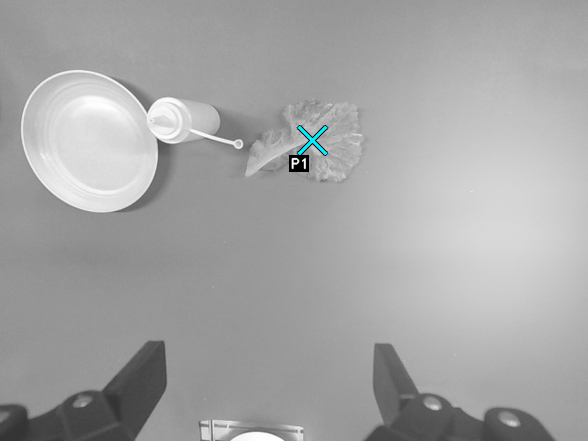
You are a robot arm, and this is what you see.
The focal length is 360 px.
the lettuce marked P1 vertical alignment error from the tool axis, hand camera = Up 13 centimetres
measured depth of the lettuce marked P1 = 49 centimetres
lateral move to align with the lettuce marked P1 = Right 4 centimetres
